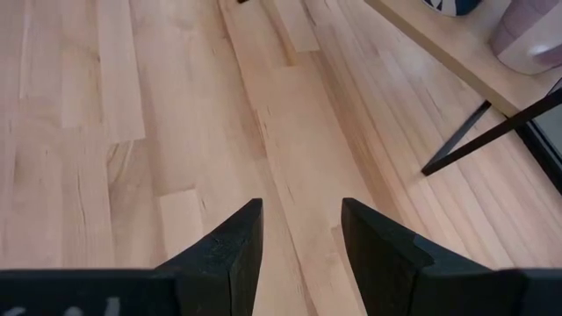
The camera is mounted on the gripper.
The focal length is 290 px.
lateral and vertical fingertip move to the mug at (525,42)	right by 20.4 cm and up by 6.6 cm
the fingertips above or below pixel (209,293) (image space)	above
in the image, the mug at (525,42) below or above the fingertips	above
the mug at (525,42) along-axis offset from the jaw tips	17.1 cm
